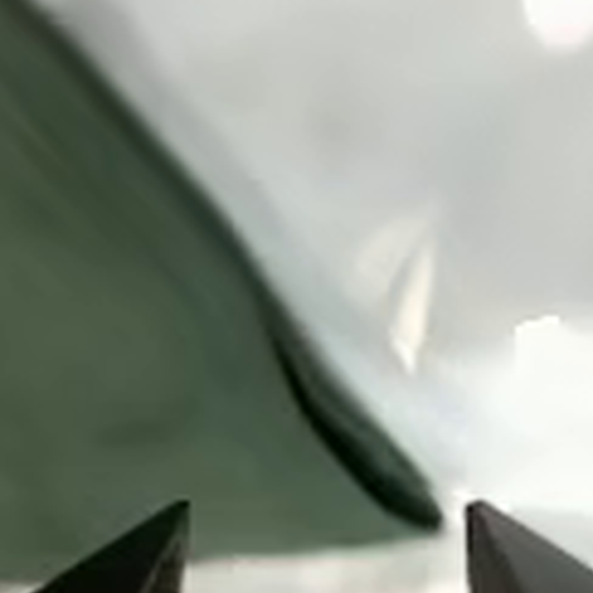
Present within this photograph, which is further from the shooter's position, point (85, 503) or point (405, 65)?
point (85, 503)

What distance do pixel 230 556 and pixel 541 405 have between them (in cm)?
10.9

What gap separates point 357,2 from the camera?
0.524ft

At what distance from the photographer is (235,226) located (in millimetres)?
200

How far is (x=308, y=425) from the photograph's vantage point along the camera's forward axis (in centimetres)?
22.7

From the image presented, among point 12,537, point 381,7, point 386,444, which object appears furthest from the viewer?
point 12,537

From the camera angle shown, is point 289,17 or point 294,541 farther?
point 294,541

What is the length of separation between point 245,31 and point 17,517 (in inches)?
7.32

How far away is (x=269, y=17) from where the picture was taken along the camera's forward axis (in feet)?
0.550

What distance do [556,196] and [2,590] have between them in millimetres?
248

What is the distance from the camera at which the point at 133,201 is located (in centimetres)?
20.5

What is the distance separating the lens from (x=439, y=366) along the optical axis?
7.94 inches

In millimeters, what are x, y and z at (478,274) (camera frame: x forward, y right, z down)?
(183, 30, -4)

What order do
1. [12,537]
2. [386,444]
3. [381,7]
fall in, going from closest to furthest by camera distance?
[381,7]
[386,444]
[12,537]

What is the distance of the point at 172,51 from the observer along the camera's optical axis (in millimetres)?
180

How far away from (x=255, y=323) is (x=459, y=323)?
0.041 meters

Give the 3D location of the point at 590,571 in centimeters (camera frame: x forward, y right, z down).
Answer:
(16.1, 4.3, 4.0)

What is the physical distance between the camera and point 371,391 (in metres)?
0.214

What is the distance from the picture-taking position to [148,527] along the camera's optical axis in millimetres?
179

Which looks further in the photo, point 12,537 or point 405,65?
point 12,537

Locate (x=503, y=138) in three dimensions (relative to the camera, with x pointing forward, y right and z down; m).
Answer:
(0.164, 0.030, -0.023)

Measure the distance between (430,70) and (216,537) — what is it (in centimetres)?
14.8
